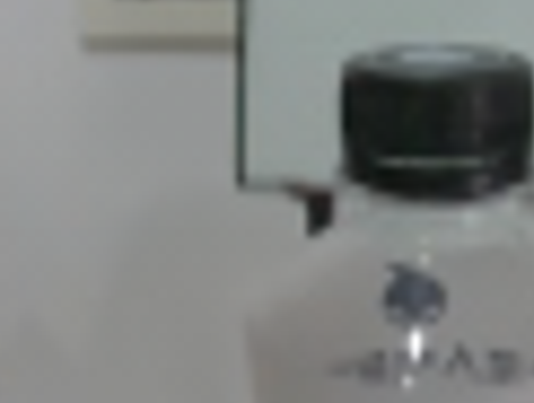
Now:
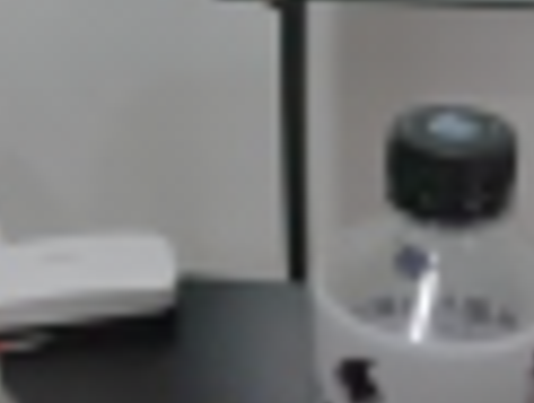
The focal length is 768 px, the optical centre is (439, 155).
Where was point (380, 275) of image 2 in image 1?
moved
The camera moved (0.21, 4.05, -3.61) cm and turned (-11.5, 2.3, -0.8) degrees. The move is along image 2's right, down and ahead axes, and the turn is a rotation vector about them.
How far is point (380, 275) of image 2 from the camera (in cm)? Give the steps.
In image 1: it moved, so can't triangulate
Depth ≈ 17.4 cm
